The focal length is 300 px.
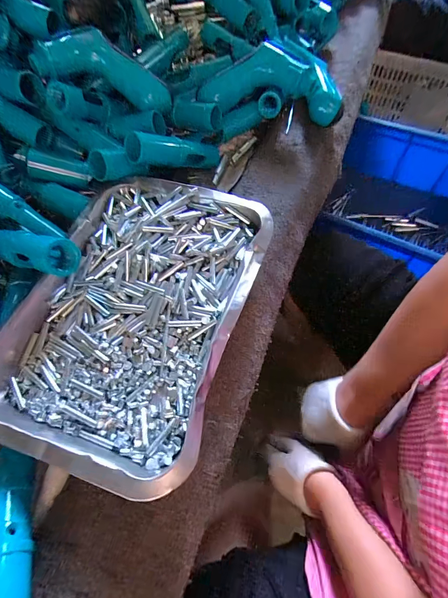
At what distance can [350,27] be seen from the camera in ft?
1.65

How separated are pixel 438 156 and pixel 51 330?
783mm

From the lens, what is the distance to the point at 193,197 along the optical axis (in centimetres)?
29.2

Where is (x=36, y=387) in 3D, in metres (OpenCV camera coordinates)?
(-0.143, 0.067, 0.227)

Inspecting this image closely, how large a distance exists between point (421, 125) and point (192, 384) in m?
1.41

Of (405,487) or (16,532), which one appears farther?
(405,487)

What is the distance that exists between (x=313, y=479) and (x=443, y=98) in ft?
4.28

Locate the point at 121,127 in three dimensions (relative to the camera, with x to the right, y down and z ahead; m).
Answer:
(-0.118, -0.197, 0.343)

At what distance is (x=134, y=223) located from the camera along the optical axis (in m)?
0.29

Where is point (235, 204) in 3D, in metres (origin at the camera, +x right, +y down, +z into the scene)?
(0.011, -0.091, 0.285)

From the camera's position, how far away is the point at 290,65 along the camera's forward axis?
0.35m

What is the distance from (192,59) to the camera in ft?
1.51

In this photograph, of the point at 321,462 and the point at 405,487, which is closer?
the point at 405,487

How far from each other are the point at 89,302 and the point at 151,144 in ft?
0.64

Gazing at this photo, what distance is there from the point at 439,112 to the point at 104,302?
4.458ft

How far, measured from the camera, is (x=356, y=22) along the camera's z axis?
20.28 inches

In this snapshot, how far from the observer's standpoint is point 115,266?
263 mm

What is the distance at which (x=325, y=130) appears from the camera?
15.02 inches

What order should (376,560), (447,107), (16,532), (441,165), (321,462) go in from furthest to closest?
(447,107) > (441,165) > (321,462) > (376,560) > (16,532)

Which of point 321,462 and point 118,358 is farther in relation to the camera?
point 321,462

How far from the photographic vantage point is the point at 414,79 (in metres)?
1.05

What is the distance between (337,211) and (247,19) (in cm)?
46.9

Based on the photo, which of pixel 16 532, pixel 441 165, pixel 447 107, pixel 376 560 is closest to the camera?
pixel 16 532
